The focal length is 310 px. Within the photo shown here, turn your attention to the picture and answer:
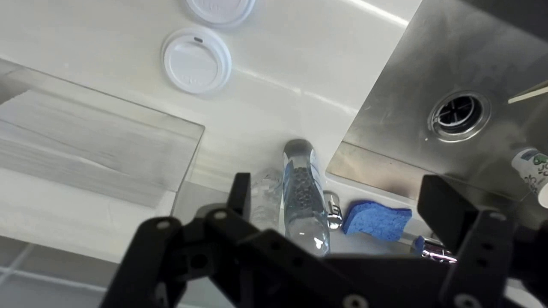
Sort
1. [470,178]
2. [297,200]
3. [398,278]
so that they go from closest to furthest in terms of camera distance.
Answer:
1. [398,278]
2. [297,200]
3. [470,178]

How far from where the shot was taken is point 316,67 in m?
0.427

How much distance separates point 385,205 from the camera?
0.555m

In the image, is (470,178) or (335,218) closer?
(335,218)

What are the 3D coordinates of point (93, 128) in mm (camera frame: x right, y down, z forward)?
(-241, -35, 416)

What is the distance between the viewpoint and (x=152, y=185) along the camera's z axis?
0.348 metres

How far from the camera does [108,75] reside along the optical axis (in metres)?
0.436

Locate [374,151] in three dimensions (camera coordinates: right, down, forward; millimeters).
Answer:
(224, -9, 713)

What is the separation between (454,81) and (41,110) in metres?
0.700

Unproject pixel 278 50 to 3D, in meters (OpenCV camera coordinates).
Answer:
(0.004, -0.139, 0.415)

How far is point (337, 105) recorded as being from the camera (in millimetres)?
459

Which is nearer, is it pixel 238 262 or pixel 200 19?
pixel 238 262

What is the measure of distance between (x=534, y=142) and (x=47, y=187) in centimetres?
89.5

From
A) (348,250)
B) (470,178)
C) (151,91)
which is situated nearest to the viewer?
(151,91)

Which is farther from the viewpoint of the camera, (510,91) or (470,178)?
(470,178)

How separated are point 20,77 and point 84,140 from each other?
0.163 metres

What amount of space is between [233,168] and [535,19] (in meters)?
0.593

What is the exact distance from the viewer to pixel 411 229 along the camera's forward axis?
58.9cm

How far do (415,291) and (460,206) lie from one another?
0.059 m

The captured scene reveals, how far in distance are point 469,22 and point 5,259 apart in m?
0.770

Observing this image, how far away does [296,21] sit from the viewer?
0.395 meters

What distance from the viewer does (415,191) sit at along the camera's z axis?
76.0 centimetres

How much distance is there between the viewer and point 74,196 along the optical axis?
12.19 inches
